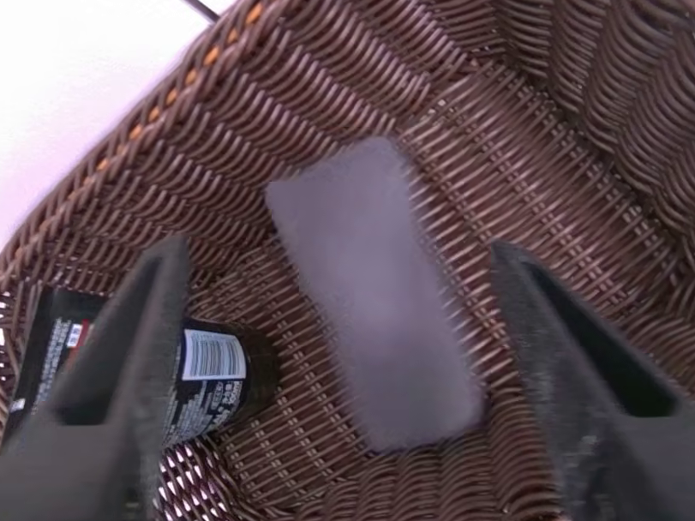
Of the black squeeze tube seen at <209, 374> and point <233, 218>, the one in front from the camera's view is the black squeeze tube seen at <209, 374>.
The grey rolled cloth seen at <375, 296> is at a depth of 10.2 in.
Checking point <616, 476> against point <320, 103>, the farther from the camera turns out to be point <320, 103>.
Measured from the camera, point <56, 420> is 3.2 in away.
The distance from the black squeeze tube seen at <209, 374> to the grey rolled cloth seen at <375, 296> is 3.3 in.
